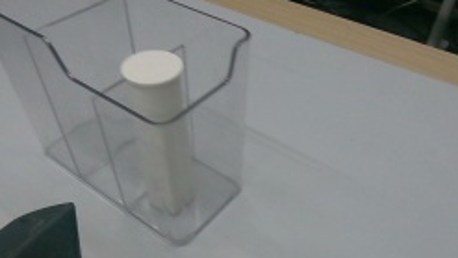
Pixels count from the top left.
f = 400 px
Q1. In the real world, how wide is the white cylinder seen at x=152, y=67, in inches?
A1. 0.8in.

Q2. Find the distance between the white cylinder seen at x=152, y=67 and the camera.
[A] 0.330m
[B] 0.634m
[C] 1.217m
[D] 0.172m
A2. D

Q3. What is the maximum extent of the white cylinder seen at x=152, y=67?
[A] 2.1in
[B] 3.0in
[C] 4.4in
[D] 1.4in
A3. B

